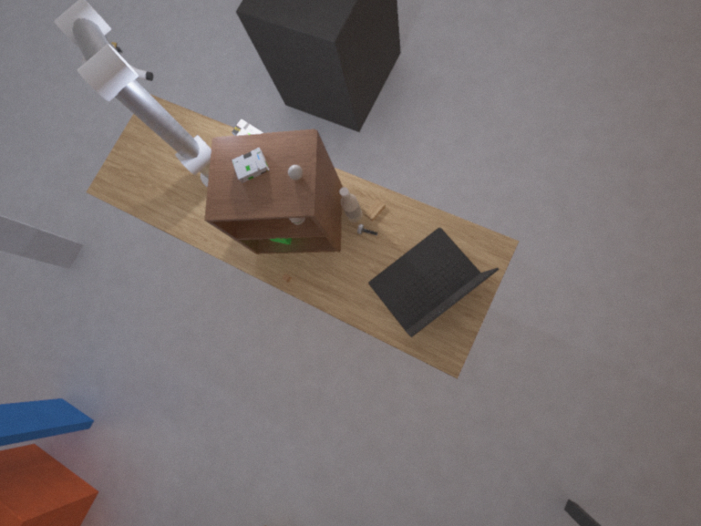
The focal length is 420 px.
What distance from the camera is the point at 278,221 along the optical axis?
1440mm

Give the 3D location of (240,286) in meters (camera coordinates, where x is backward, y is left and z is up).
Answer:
(-2.506, 0.654, -0.142)

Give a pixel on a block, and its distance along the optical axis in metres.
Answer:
(375,210), 1.590 metres

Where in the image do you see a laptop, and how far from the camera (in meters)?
(427, 281), 1.510 meters

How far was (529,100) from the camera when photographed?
2.473 m

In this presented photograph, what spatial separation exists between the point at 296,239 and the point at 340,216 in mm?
190

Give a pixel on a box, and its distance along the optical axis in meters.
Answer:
(250,165), 1.249 meters

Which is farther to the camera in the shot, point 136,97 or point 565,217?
point 565,217

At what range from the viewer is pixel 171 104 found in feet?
6.202

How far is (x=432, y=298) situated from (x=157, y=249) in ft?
6.285

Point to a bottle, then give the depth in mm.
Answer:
(350, 205), 1469 mm

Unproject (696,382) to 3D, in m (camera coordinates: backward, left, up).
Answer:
(-2.014, -1.635, -0.564)

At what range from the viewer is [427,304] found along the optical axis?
58.64 inches

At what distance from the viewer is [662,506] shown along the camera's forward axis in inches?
75.79

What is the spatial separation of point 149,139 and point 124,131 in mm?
144

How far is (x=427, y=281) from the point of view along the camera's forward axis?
150.9cm

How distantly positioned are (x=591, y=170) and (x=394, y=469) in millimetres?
1901

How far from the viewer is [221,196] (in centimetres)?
127.3

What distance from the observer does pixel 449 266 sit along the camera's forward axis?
150.8 cm
